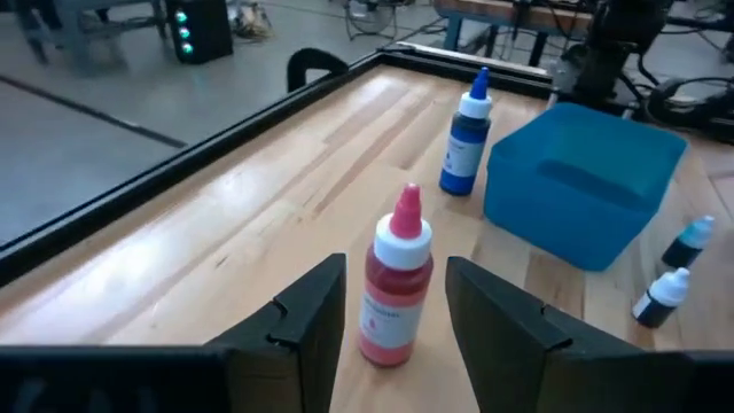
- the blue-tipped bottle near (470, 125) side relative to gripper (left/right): Right
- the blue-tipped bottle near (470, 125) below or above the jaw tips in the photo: Above
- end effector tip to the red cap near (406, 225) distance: 0.06 meters
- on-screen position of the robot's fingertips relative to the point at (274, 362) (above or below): Above
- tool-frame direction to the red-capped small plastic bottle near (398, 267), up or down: Down
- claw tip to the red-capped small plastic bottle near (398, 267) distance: 0.07 meters
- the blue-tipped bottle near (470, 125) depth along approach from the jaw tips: 0.24 meters
